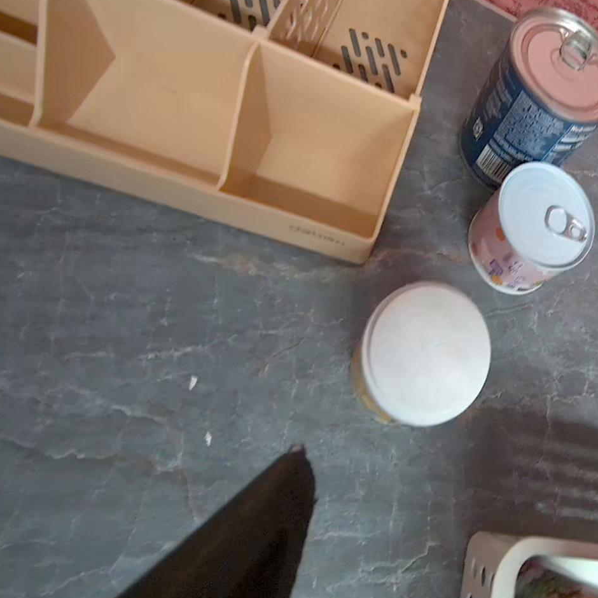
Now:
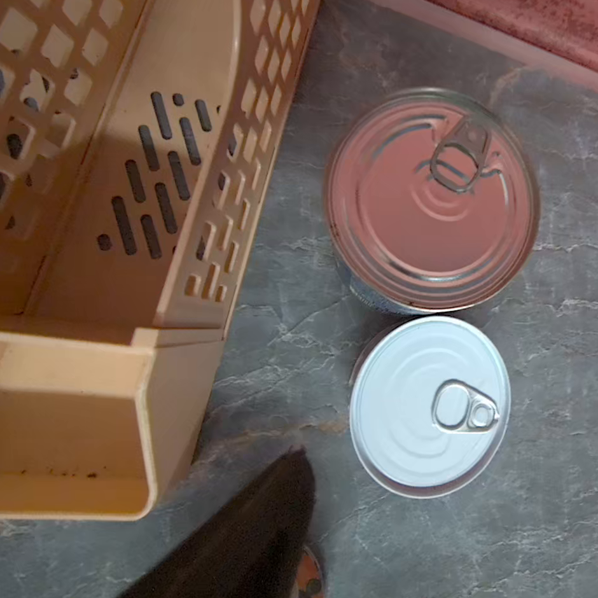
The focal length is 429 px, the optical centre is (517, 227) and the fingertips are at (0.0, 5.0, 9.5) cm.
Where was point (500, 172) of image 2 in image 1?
[597, 64]
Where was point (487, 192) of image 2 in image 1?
[590, 74]
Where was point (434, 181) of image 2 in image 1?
[561, 60]
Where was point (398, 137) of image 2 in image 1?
[543, 32]
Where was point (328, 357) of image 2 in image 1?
[454, 212]
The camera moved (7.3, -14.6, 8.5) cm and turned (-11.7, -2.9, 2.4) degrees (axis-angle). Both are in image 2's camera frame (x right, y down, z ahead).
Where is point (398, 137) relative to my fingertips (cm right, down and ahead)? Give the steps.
Match in image 1: (543, 32)
Lens distortion: small, but non-square pixels can throw off triangulation
Depth by eye ≈ 17.2 cm
Right of the camera ≈ -4.8 cm
Down from the camera ≈ -3.4 cm
From the fingertips = (right, down, depth) − fingertips = (-4.8, -3.4, 17.2) − (0.0, 5.0, 9.5) = (-4.8, -8.4, 7.7) cm
Between the fingers? no
